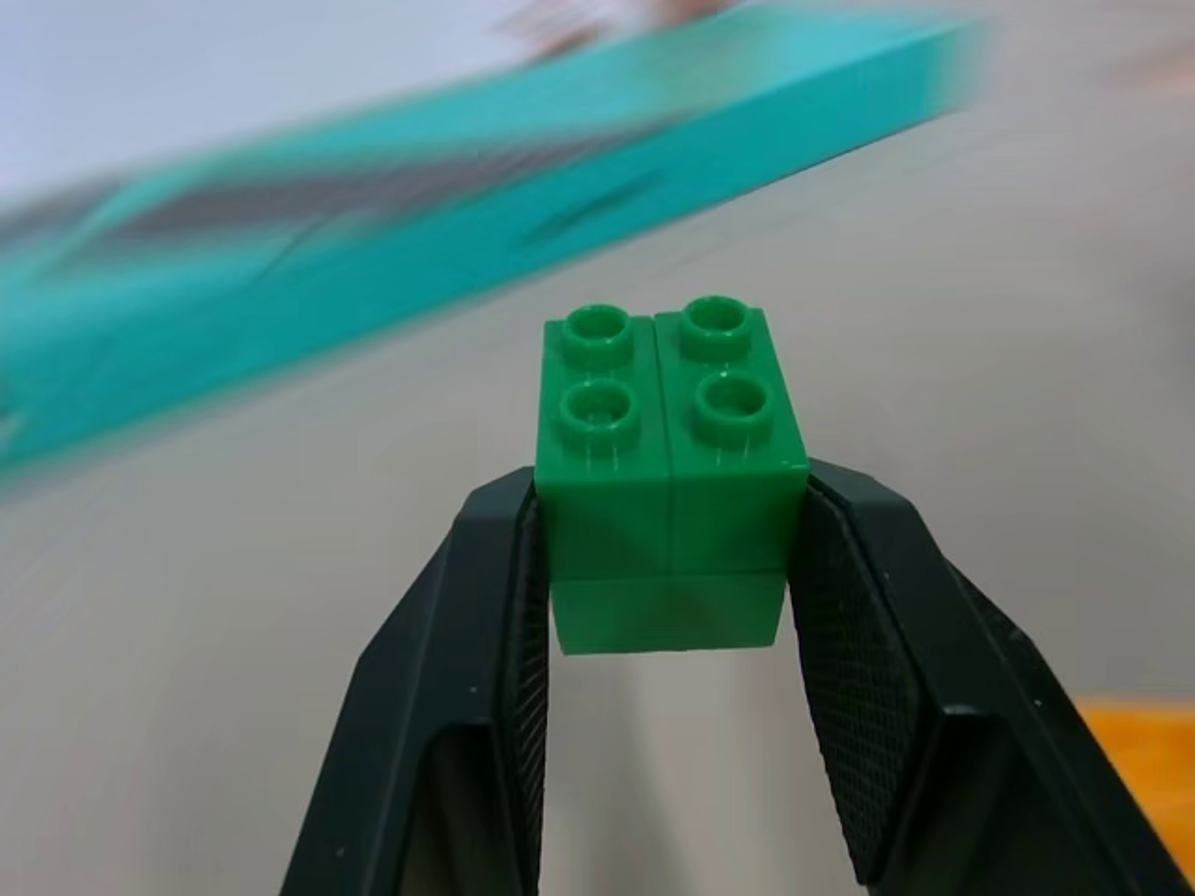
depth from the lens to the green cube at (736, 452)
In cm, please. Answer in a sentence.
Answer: The depth of the green cube at (736, 452) is 8.6 cm.
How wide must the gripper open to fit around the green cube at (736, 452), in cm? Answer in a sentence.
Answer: Edge to edge, the green cube at (736, 452) spans 1.6 cm.
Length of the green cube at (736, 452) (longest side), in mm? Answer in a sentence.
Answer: The maximum extent of the green cube at (736, 452) is roughly 37 mm.
